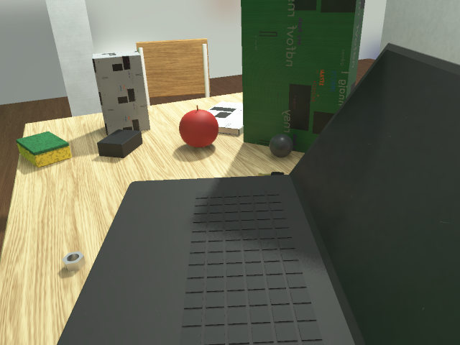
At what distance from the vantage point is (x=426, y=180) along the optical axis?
0.30 meters

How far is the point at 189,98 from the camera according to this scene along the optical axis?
168.55 inches

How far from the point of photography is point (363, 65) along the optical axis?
568.7 centimetres

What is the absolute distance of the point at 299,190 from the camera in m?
0.49

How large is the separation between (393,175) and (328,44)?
0.949ft

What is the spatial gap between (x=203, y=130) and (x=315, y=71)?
20.9 centimetres

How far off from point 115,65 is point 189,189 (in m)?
0.34

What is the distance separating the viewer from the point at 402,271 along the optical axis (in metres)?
0.28

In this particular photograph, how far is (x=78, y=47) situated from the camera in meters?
1.63

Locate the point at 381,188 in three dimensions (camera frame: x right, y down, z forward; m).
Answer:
(0.141, 0.015, 0.346)

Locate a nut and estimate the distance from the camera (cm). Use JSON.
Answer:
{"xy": [73, 261], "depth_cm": 38.9}

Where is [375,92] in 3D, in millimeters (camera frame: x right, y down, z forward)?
(172, -95, 440)

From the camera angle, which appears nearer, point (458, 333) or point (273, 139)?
point (458, 333)

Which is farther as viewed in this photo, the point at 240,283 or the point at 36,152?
the point at 36,152

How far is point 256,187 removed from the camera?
515 millimetres

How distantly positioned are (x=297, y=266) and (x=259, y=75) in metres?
0.37

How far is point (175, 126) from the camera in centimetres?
79.4

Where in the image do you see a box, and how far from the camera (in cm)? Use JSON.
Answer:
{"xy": [121, 90], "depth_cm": 73.2}

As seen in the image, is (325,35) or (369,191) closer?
(369,191)
